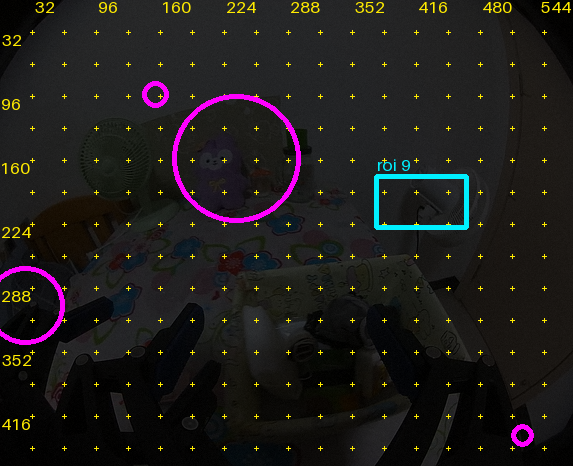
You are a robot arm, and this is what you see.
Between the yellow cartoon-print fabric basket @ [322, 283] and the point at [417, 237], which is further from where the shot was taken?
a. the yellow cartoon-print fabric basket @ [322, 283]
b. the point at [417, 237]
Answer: b
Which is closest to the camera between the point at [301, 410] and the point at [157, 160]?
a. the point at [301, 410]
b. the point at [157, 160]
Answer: a
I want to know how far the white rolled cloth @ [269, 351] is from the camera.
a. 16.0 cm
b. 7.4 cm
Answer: a
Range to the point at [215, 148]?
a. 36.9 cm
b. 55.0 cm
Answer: b
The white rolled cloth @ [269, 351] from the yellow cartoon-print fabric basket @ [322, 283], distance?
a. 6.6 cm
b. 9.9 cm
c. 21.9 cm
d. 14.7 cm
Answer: b
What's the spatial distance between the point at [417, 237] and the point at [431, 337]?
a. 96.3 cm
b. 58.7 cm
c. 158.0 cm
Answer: b
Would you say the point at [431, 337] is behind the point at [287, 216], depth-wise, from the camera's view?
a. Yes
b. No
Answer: b
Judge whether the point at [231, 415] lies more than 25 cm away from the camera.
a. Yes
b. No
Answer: b
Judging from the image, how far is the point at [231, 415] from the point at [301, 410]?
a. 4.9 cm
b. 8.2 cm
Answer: b
